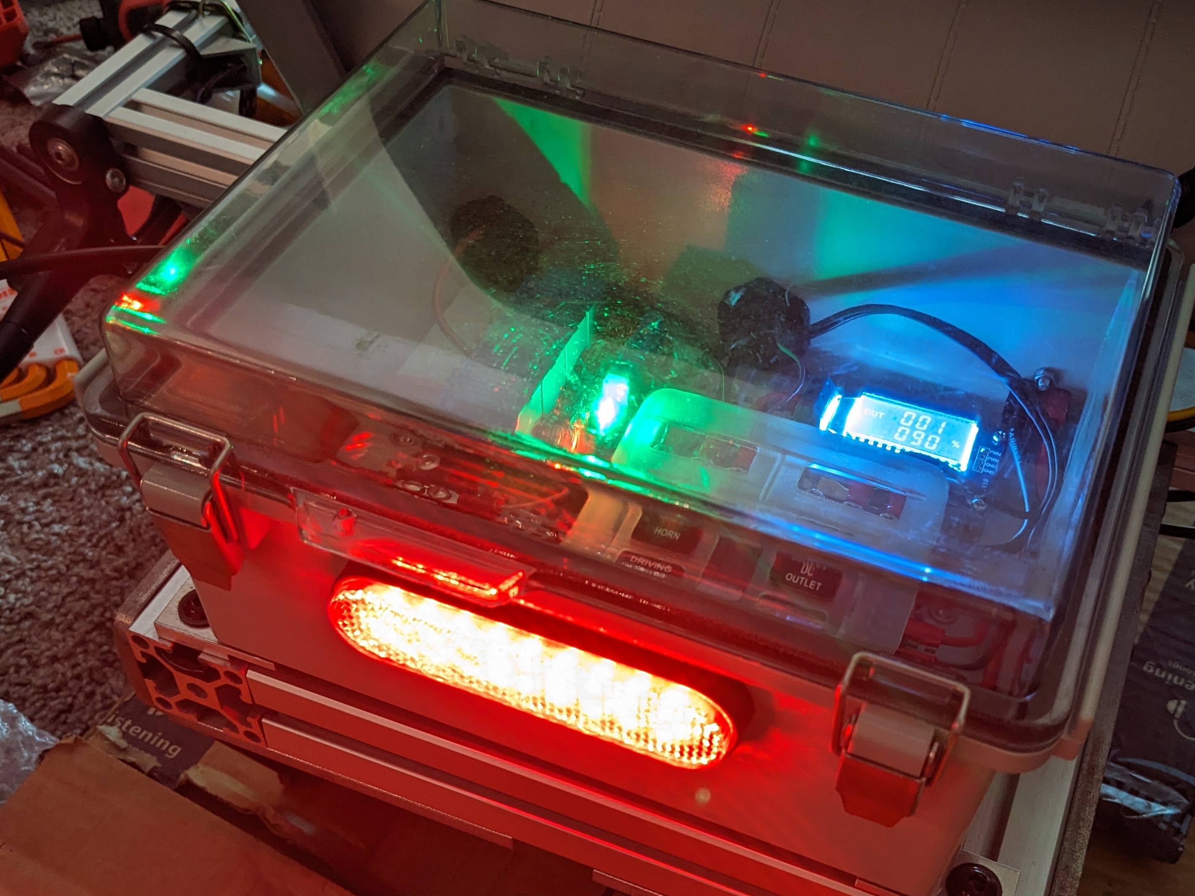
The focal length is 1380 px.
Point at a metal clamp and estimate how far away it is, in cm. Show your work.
Pixel: (187, 496)
Edge pixels: (149, 412), (228, 585)
Apparent span = √((228 - 149)² + (585 - 412)²) = 190 px
Actual span ≈ 6.3 cm
Depth = focal length × actual span / apparent span = 1380 × 6.3 / 190 = 45.8 cm
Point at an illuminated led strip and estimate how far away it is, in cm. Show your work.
Pixel: (533, 675)
Edge pixels: (329, 604), (731, 743)
Apparent span = √((731 - 329)² + (743 - 604)²) = 425 px
Actual span ≈ 14.5 cm
Depth = focal length × actual span / apparent span = 1380 × 14.5 / 425 = 47.1 cm
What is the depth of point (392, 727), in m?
0.532
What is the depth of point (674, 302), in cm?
52.3
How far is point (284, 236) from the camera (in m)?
0.517
